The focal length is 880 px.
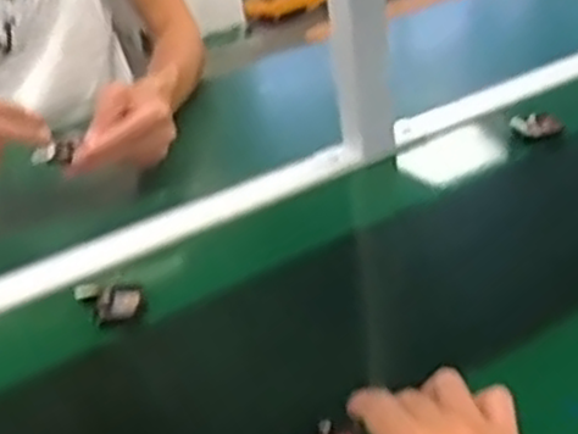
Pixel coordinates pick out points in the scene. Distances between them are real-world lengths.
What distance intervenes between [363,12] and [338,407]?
0.656 m

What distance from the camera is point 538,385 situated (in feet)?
2.258

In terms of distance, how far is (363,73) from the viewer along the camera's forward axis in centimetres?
81.4

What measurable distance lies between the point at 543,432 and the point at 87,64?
665 millimetres

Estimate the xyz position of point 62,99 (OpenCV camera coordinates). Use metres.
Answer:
(-0.262, -0.137, 1.041)

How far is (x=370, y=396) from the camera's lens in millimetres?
507

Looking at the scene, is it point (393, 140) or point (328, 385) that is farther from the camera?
point (328, 385)

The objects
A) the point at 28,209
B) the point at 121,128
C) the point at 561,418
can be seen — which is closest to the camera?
the point at 561,418

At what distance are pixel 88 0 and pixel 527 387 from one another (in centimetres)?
66.0

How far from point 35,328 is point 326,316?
0.568 meters

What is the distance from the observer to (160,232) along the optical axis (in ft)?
2.712

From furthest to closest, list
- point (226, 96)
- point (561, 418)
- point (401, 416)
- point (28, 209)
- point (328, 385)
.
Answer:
point (226, 96), point (328, 385), point (28, 209), point (561, 418), point (401, 416)

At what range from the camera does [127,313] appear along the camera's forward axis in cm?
68.5

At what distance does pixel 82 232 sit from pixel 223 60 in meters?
1.756

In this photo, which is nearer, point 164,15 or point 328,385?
point 164,15

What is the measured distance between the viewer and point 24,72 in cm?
101.7

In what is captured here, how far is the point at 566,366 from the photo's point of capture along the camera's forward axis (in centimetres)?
67.3

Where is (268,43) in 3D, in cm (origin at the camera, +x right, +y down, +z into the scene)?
(-6.0, -52.1, 265.3)

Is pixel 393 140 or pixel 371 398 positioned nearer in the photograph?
pixel 371 398

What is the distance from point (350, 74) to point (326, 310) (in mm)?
535

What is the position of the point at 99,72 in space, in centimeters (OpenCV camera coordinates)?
(-22.4, -17.1, 106.1)

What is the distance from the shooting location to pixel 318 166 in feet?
2.760

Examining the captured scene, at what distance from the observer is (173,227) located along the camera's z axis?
82.9cm
